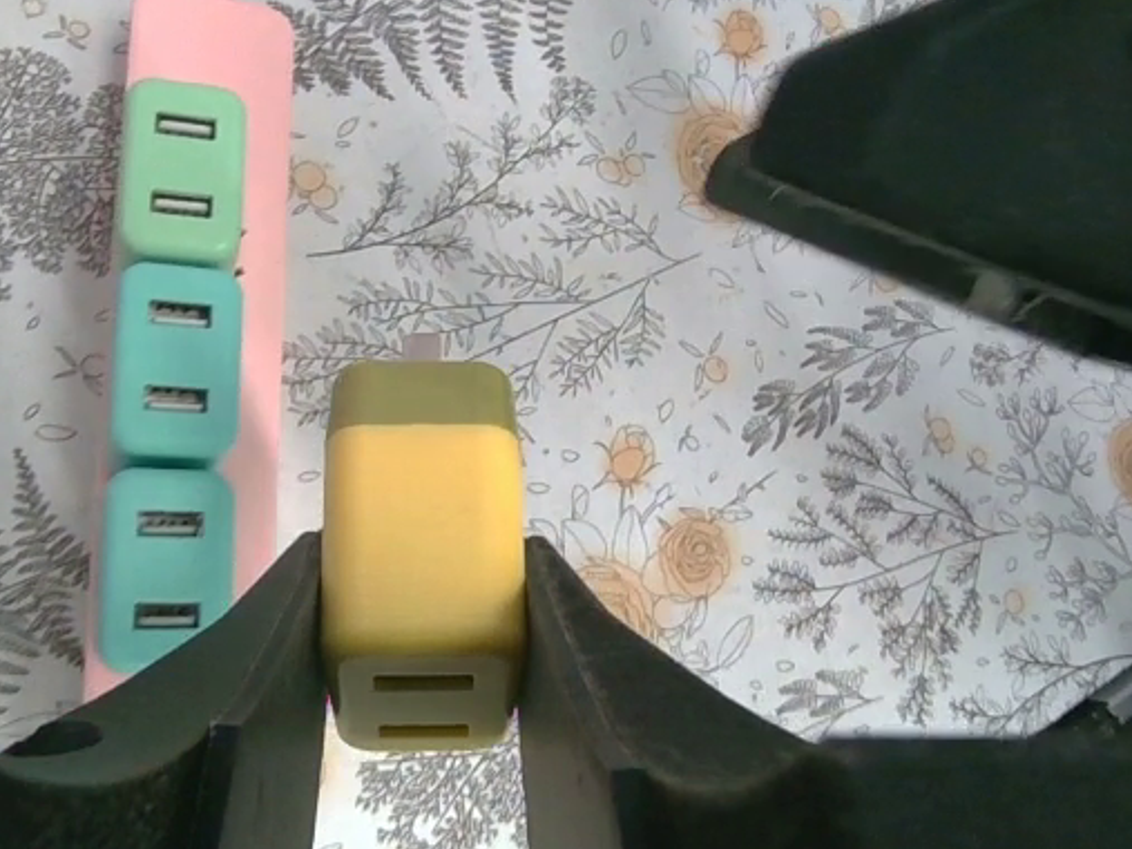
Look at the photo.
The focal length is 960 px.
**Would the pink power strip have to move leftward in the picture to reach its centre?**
no

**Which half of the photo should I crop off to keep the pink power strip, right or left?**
right

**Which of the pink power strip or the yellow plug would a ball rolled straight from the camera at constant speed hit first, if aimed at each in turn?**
the yellow plug

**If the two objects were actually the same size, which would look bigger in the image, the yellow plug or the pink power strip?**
the yellow plug

